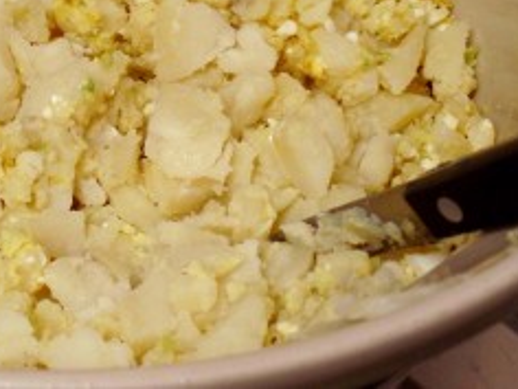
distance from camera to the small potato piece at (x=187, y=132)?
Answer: 16.8 inches
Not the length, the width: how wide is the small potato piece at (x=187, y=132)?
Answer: 0.8 inches
